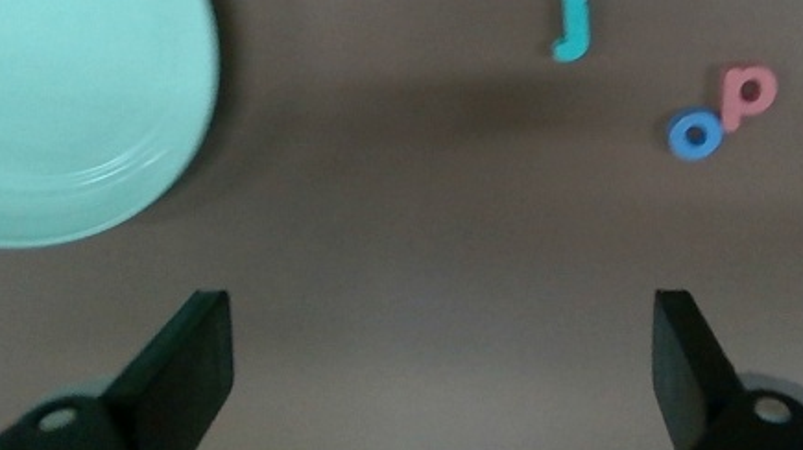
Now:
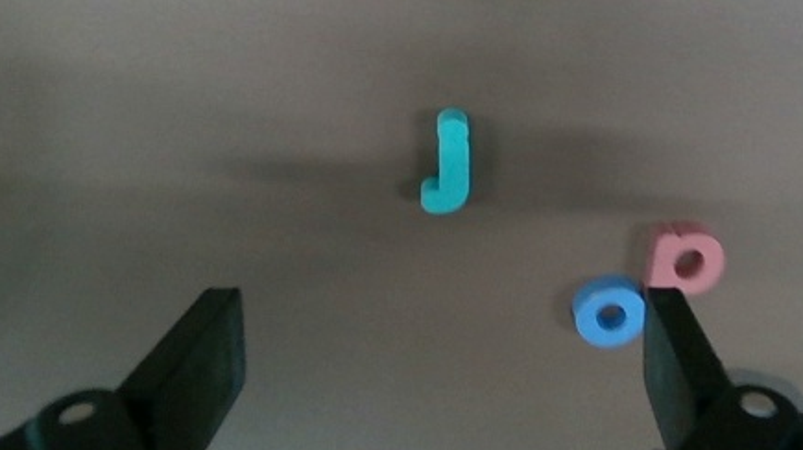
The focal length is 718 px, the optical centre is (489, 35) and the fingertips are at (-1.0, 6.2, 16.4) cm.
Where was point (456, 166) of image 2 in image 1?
[578, 29]
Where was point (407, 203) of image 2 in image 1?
[542, 58]
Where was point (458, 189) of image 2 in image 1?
[580, 44]
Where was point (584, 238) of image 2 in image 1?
[672, 76]
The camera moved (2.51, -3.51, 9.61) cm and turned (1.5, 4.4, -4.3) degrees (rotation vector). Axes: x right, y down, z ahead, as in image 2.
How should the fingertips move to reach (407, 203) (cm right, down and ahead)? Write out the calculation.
Match in image 1: (542, 58)
Lens distortion: small
With the camera's turn undone = (542, 58) rotated by (-1.5, -4.4, 4.3) degrees = (484, 79)
Parallax in y = 79 - 203 = -124 px
Pixels from centre = 79 - 35 = 44 px
Depth = (focal length × move down - pixels from centre × move ahead) / parallax = (718 × (-3.51) - 44 × 9.61) / (-124) = (-2520.18 - 422.84) / (-124) = -2943.02 / (-124) = 23.7 cm
Right of the camera = (x - centre x) × depth / focal length = (407 - 489) × 23.7 / 718 = -2.7 cm
Down from the camera = (y - centre y) × depth / focal length = (203 - 35) × 23.7 / 718 = 5.5 cm
From the fingertips = (right, down, depth) - fingertips = (-2.7, 5.5, 23.7) - (-1.0, 6.2, 16.4) = (-1.7, -0.7, 7.3) cm
Would the fingertips close on that exact spot? no
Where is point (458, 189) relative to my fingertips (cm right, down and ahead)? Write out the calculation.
Match in image 1: (580, 44)
Lens distortion: small
With the camera's turn undone = (580, 44) rotated by (-1.5, -4.4, 4.3) degrees = (523, 67)
Parallax in y = 67 - 189 = -122 px
Pixels from centre = 67 - 35 = 32 px
Depth = (focal length × move down - pixels from centre × move ahead) / parallax = (718 × (-3.51) - 32 × 9.61) / (-122) = (-2520.18 - 307.52) / (-122) = -2827.7 / (-122) = 23.2 cm
Right of the camera = (x - centre x) × depth / focal length = (458 - 489) × 23.2 / 718 = -1.0 cm
Down from the camera = (y - centre y) × depth / focal length = (189 - 35) × 23.2 / 718 = 5.0 cm
From the fingertips = (right, down, depth) - fingertips = (-1.0, 5.0, 23.2) - (-1.0, 6.2, 16.4) = (0.0, -1.2, 6.8) cm
Would the fingertips close on that exact spot? no
